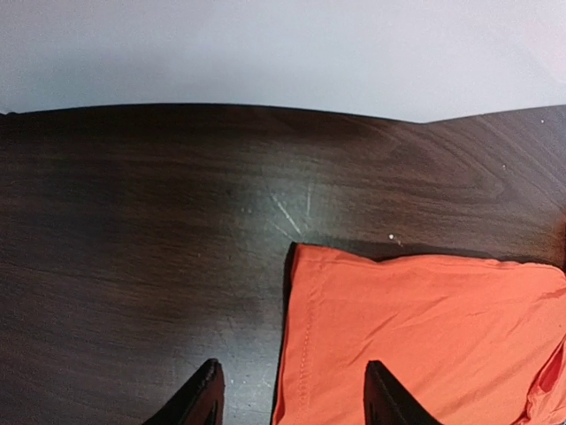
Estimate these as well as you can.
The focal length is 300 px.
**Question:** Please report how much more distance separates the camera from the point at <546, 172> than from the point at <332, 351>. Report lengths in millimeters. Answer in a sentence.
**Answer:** The point at <546, 172> is farther from the camera than the point at <332, 351> by 82 mm.

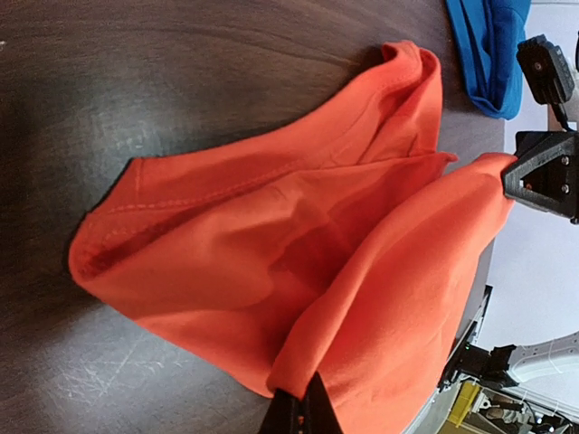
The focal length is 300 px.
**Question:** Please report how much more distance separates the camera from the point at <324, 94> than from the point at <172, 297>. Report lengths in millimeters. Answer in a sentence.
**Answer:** The point at <324, 94> is farther from the camera than the point at <172, 297> by 48 mm.

